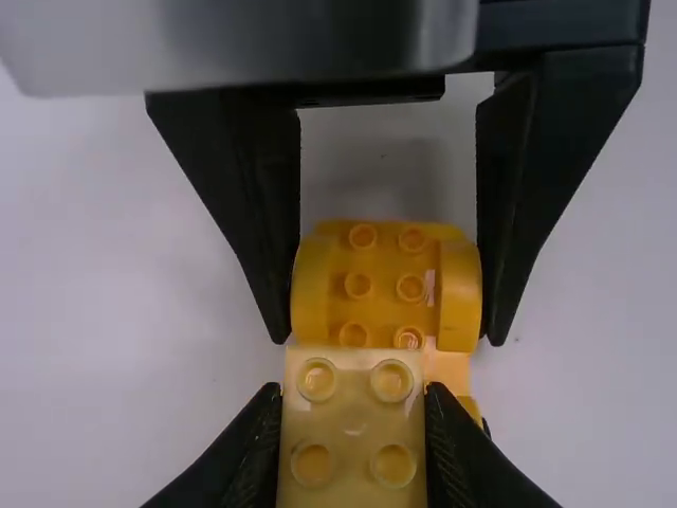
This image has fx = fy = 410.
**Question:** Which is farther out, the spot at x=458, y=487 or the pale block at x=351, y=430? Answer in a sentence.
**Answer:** Of the two, the spot at x=458, y=487 and the pale block at x=351, y=430, the farther is the pale block at x=351, y=430.

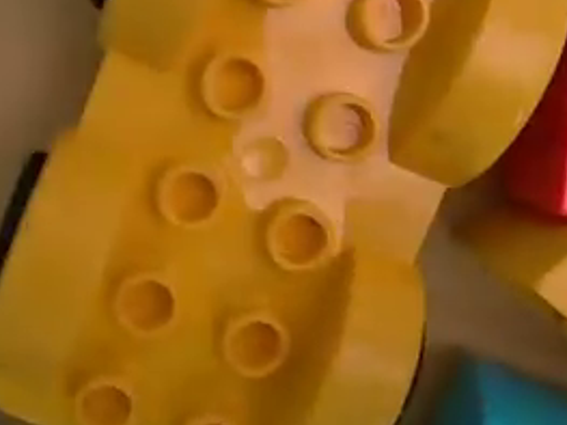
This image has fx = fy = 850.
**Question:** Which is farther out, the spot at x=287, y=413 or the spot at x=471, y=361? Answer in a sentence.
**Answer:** Of the two, the spot at x=287, y=413 and the spot at x=471, y=361, the farther is the spot at x=471, y=361.

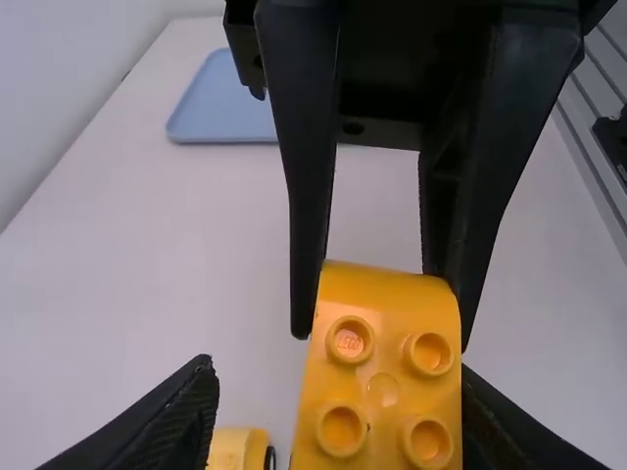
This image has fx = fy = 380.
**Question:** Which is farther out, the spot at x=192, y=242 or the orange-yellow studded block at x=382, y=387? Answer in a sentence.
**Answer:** Of the two, the spot at x=192, y=242 and the orange-yellow studded block at x=382, y=387, the farther is the spot at x=192, y=242.

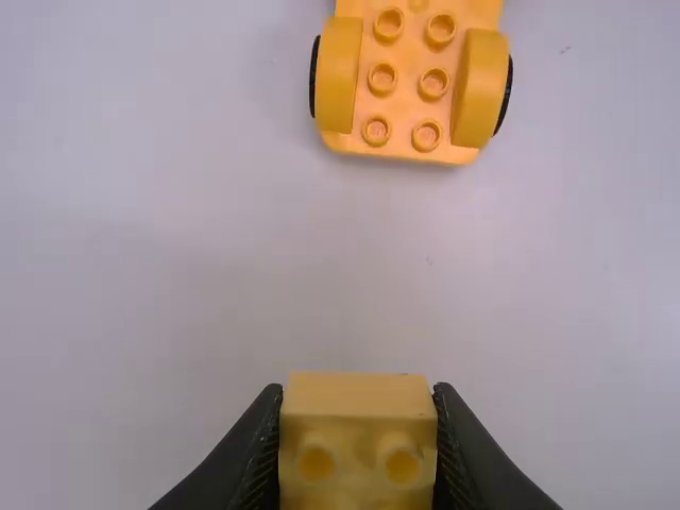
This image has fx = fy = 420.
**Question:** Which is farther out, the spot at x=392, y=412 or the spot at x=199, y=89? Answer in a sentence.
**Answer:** Of the two, the spot at x=392, y=412 and the spot at x=199, y=89, the farther is the spot at x=199, y=89.

